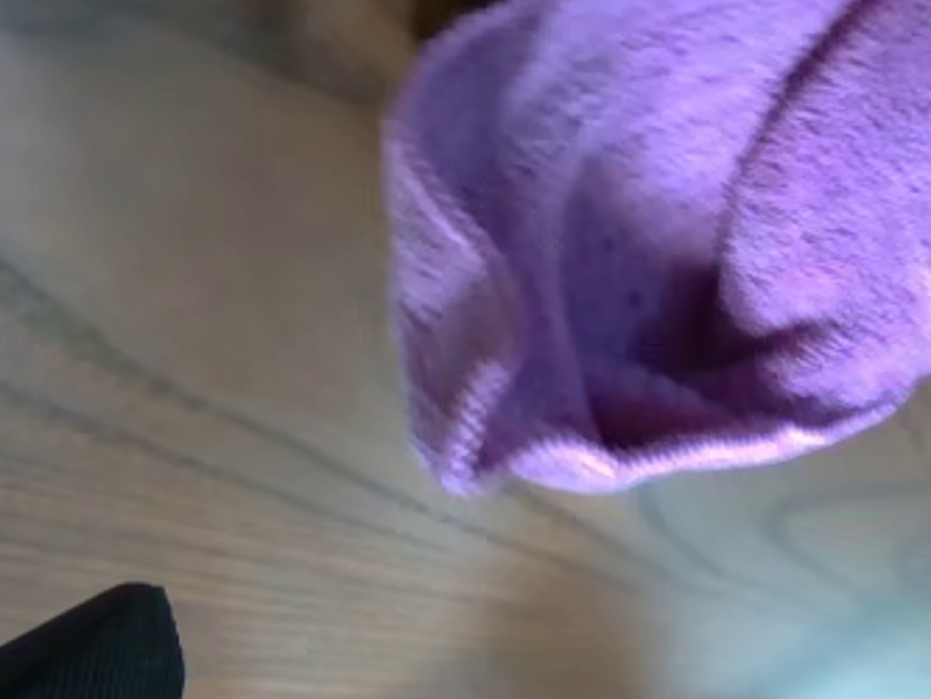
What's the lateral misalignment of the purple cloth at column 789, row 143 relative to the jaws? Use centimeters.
It comes to 3.9 centimeters to the right.
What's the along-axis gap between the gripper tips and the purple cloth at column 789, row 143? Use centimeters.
9.5 centimeters from the fingertips.
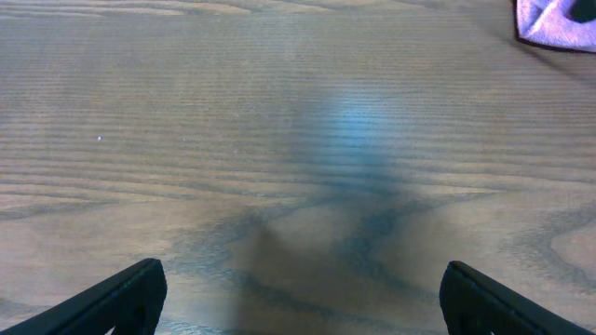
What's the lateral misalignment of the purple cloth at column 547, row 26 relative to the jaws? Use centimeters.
It comes to 20.8 centimeters to the right.
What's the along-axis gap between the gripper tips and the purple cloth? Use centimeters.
20.9 centimeters from the fingertips.
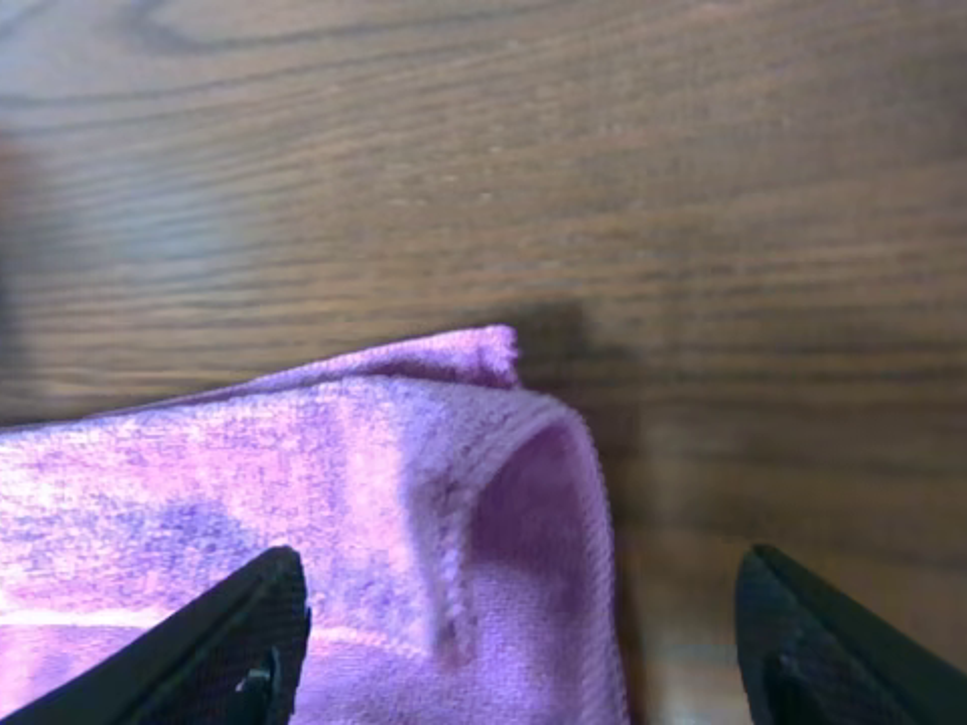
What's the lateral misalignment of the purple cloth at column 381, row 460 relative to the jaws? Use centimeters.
It comes to 2.8 centimeters to the left.
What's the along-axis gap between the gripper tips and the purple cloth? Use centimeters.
4.6 centimeters from the fingertips.
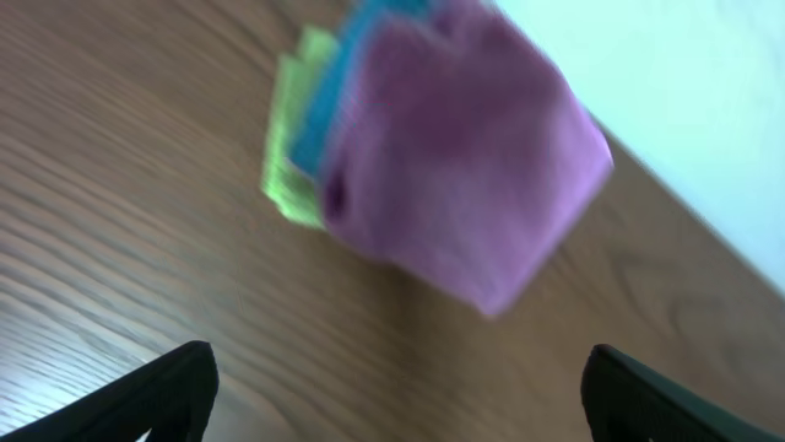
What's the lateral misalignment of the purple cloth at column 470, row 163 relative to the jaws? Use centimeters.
It comes to 4.1 centimeters to the right.
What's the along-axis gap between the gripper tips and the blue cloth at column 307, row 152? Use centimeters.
12.5 centimeters from the fingertips.
